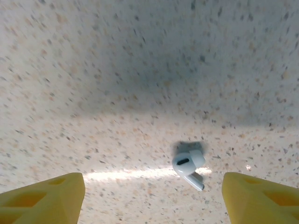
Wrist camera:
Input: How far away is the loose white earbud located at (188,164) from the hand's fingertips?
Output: 34 millimeters
